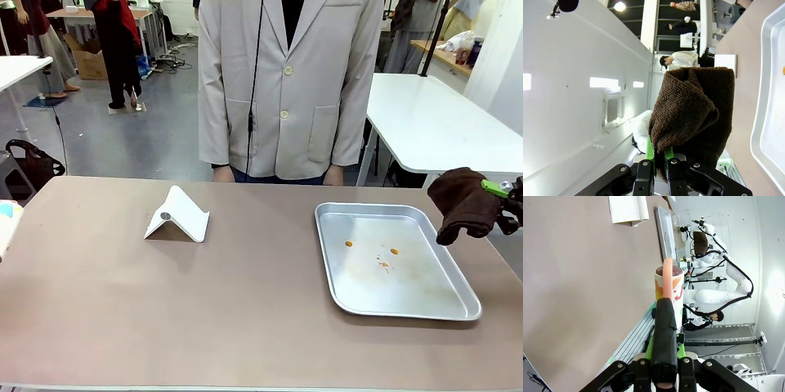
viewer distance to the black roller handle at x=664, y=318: 13.0 cm
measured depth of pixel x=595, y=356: 30.2 cm
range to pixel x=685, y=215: 346.8 cm
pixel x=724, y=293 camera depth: 100.4 cm
